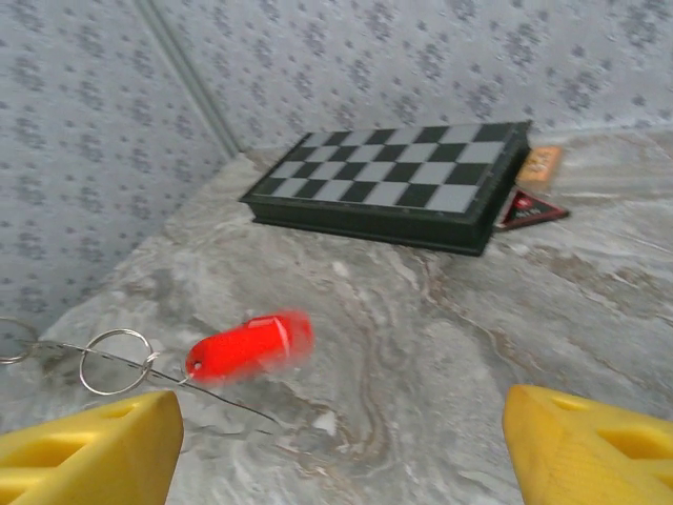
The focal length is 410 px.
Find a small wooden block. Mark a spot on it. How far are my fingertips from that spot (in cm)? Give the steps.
Where the fingertips would meet: at (342, 408), depth: about 9.3 cm
Small wooden block: at (538, 168), depth: about 43.6 cm
Forward = object depth - fingertip depth = 43.6 - 9.3 = 34.3 cm
Right of the fingertips: about 21.4 cm
Down from the fingertips: about -12.5 cm
Straight-line distance = sqrt(forward^2 + right^2 + down^2) = sqrt(34.3^2 + 21.4^2 + (-12.5)^2) = 42.3 cm
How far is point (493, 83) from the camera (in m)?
0.52
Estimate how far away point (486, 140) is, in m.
0.46
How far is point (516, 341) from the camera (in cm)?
31.9
